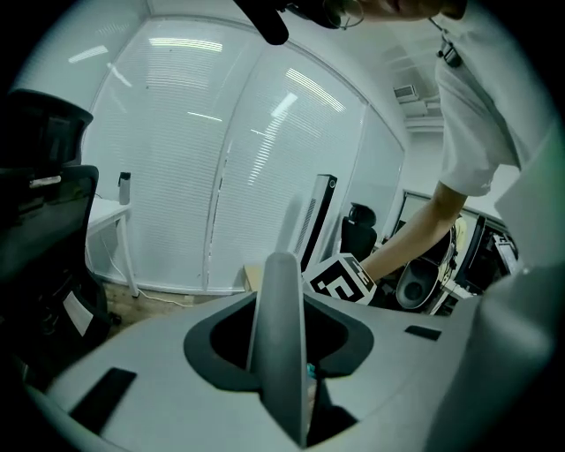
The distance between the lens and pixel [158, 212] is 721 millimeters.
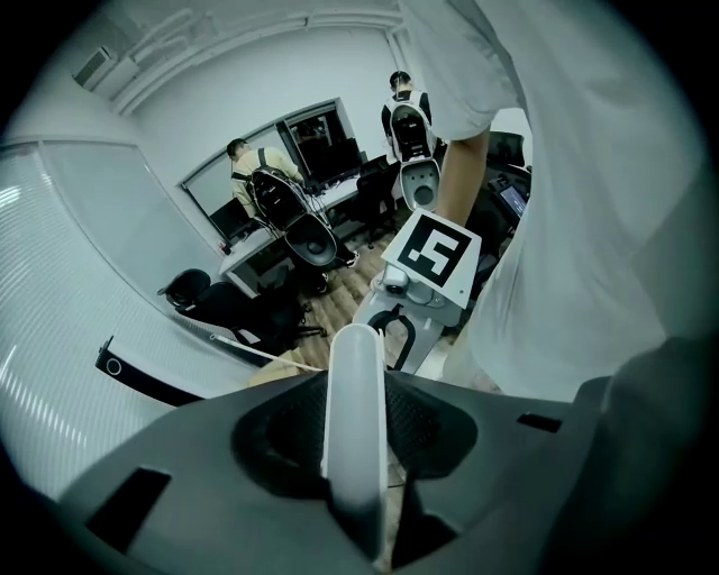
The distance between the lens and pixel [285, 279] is 1150 millimeters.
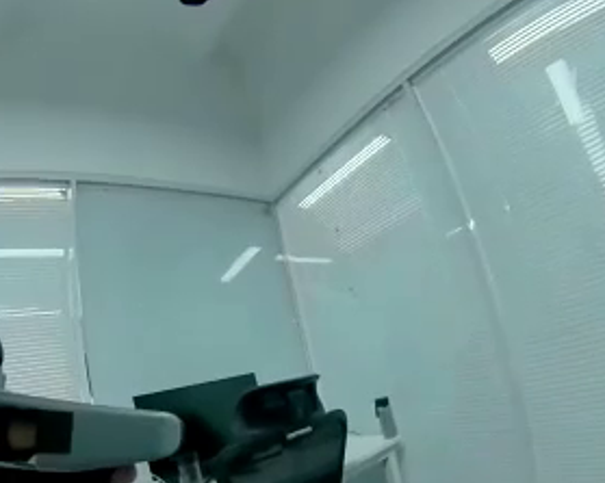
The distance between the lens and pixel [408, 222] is 1530 millimeters.
